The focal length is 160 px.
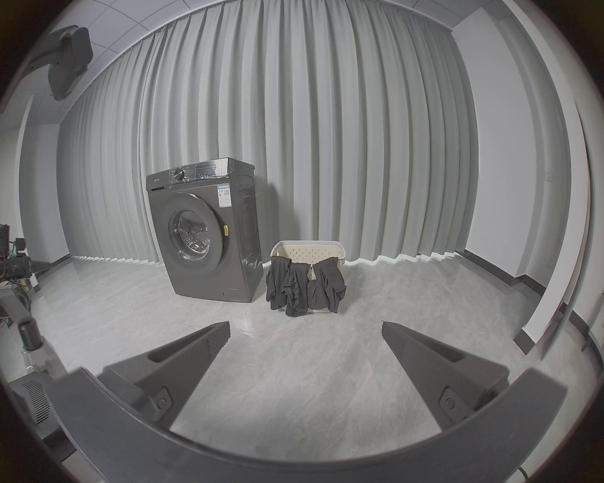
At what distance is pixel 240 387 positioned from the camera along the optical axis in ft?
1.570

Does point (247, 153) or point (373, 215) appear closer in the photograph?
point (247, 153)

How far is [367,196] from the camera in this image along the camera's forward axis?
4.274 feet

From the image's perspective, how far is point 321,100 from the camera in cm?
102.9

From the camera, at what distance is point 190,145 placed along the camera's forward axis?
3.631 ft

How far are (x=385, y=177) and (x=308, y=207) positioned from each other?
2.242 ft

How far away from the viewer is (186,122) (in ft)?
3.329

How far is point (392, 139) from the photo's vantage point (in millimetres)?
1136

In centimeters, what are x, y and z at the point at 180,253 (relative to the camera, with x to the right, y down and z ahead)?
(-74.4, 7.3, 85.6)

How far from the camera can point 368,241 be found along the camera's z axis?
140.8 centimetres

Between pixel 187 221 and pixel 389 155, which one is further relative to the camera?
pixel 389 155

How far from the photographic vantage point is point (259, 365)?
580 millimetres

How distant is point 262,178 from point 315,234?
0.645 m

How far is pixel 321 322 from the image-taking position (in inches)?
32.31

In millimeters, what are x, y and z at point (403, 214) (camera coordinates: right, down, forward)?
(896, -242, 1300)

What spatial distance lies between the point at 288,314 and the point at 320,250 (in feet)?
1.392

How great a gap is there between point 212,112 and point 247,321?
1.595 metres

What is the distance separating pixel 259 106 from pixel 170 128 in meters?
0.843

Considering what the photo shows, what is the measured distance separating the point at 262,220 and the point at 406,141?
4.535ft

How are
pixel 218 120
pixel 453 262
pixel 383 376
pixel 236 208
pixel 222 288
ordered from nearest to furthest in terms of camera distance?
pixel 383 376 → pixel 236 208 → pixel 222 288 → pixel 218 120 → pixel 453 262

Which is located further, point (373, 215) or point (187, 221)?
point (373, 215)

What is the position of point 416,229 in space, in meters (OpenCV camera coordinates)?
(1.079, -0.116, 1.361)

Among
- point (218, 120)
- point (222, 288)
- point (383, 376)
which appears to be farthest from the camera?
point (218, 120)
